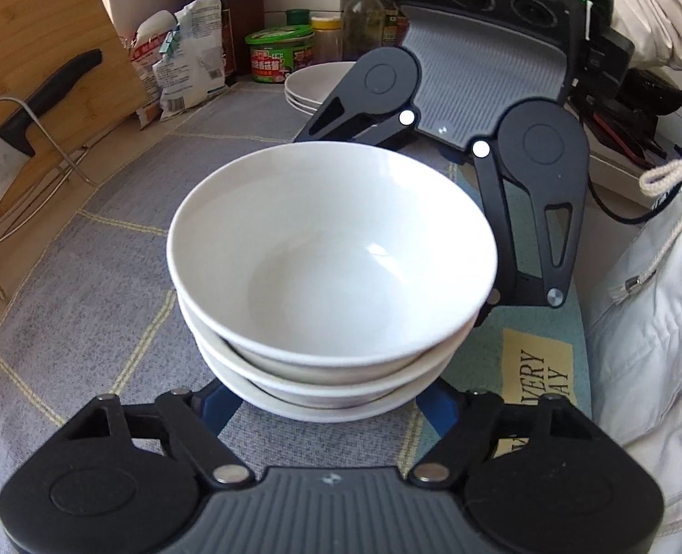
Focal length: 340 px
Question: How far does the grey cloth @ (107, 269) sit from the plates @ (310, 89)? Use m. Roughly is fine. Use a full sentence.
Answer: The actual distance between the plates @ (310, 89) and the grey cloth @ (107, 269) is close to 0.28 meters.

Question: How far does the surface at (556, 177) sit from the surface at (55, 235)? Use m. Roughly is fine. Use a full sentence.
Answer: The actual distance between the surface at (55, 235) and the surface at (556, 177) is close to 0.36 meters.

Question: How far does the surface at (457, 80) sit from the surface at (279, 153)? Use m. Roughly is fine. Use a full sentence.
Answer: The actual distance between the surface at (279, 153) and the surface at (457, 80) is close to 0.09 meters.

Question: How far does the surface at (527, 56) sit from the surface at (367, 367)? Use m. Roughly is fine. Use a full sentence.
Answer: The actual distance between the surface at (367, 367) and the surface at (527, 56) is close to 0.14 meters.

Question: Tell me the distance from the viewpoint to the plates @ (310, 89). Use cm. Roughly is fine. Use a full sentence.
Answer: The estimated depth of the plates @ (310, 89) from the camera is 34 centimeters.

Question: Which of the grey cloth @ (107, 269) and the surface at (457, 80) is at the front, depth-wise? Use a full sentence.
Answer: Checking the grey cloth @ (107, 269) against the surface at (457, 80), the one with less depth is the surface at (457, 80).

